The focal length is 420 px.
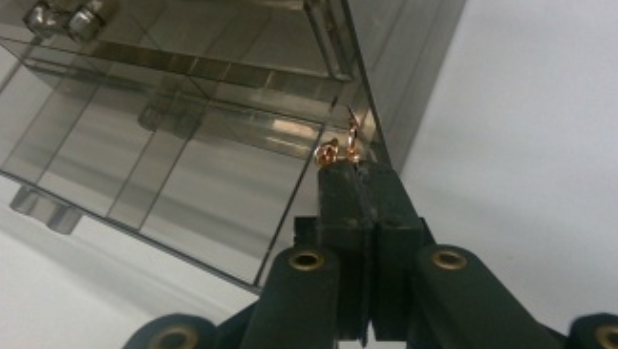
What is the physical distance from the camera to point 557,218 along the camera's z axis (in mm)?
153

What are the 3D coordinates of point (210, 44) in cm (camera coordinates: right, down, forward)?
(-3.2, -4.2, 13.6)

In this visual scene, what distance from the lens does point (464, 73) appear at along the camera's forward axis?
0.194 metres

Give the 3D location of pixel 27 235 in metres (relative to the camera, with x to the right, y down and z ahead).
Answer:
(-0.156, 0.034, 0.233)

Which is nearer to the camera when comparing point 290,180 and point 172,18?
point 172,18

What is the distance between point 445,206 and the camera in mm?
168

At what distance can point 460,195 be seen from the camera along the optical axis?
16.8cm

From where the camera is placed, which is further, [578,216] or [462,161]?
[462,161]

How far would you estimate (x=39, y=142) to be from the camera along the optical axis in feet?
0.887

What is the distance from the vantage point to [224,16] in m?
0.117

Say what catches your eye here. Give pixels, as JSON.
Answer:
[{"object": "small gold earring", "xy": [340, 147]}]

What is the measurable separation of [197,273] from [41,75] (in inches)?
6.62

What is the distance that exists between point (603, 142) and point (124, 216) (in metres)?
0.224

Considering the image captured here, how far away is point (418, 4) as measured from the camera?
0.477 ft

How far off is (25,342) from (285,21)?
198 millimetres

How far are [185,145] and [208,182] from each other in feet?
0.096

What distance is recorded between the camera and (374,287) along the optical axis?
78mm
